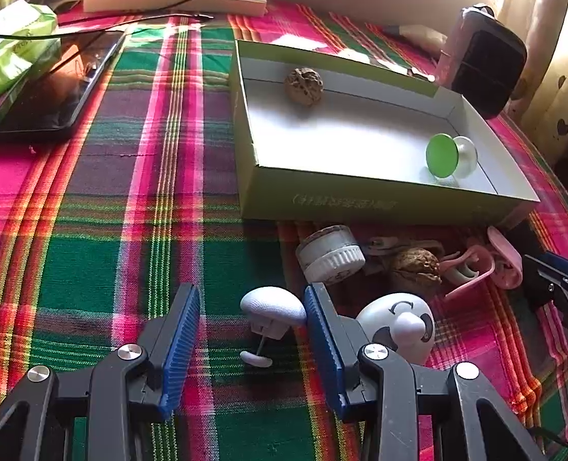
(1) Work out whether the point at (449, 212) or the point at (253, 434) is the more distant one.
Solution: The point at (449, 212)
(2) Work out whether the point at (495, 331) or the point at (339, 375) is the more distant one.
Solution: The point at (495, 331)
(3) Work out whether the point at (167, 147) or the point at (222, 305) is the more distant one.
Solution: The point at (167, 147)
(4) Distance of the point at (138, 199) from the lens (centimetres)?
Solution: 15 cm
